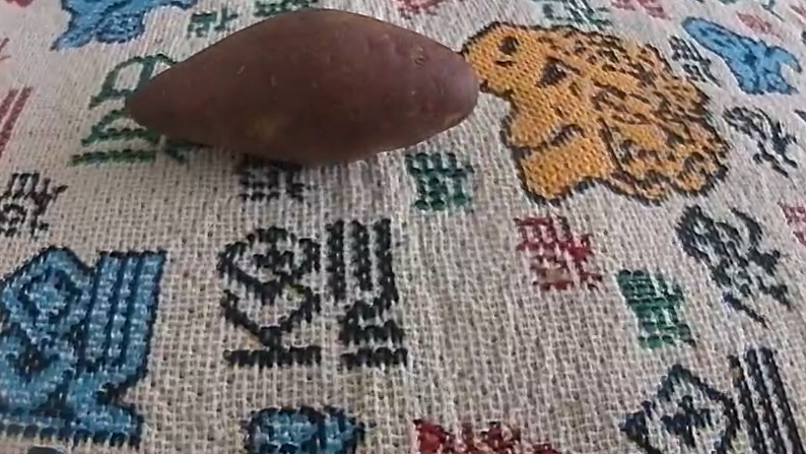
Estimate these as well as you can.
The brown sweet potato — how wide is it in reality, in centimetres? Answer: roughly 3.8 centimeters
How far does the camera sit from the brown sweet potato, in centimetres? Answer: 13.8 centimeters from the camera.
